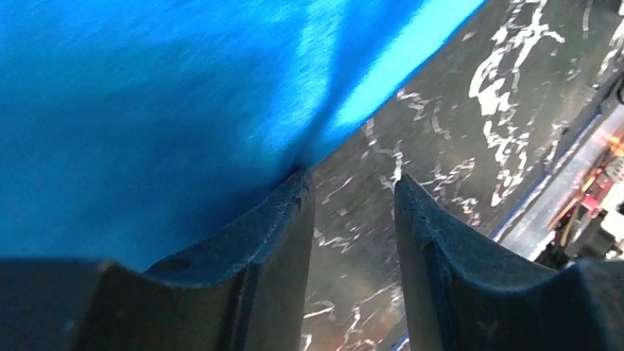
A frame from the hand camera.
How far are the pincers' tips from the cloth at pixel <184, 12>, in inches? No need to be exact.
3 inches
